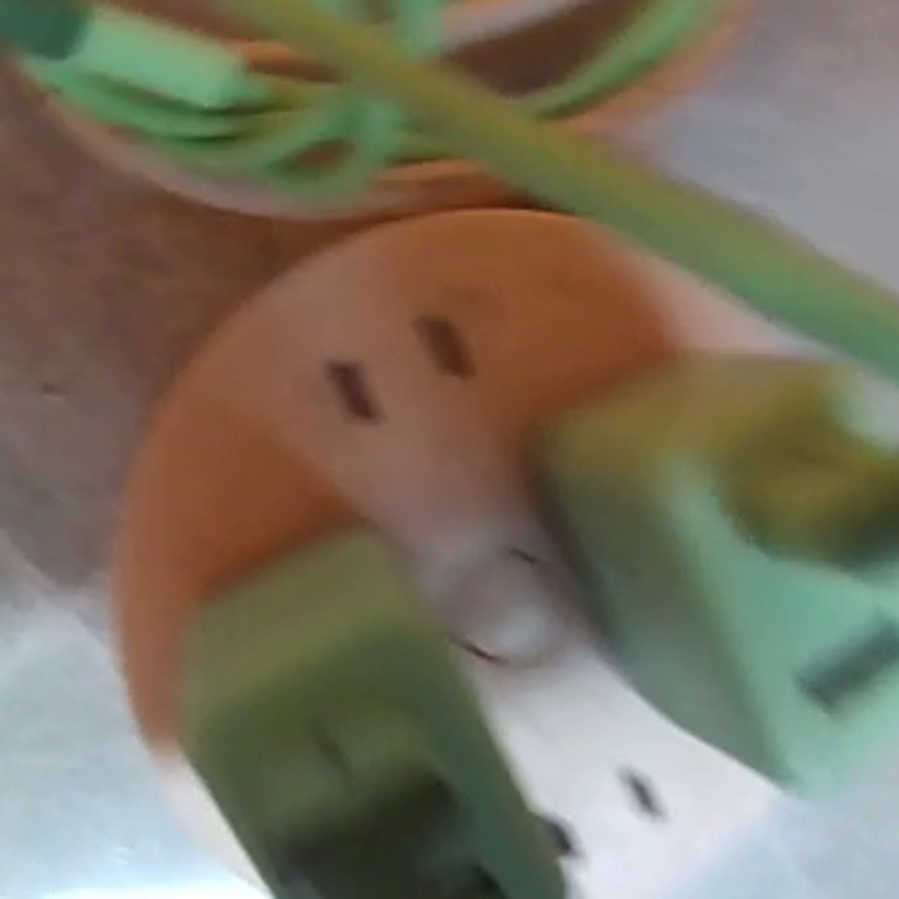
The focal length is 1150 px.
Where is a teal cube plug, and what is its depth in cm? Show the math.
Position in the image: (347, 755)
Edge pixels: (239, 837), (480, 716)
Apparent size = sqrt((480 - 239)^2 + (837 - 716)^2) = 270 px
True size ≈ 2.4 cm
Distance from the camera = focal length * true size / apparent size = 1150 * 2.4 / 270 = 10.2 cm
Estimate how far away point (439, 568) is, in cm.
14.0
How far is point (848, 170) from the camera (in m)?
0.185
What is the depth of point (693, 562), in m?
0.105
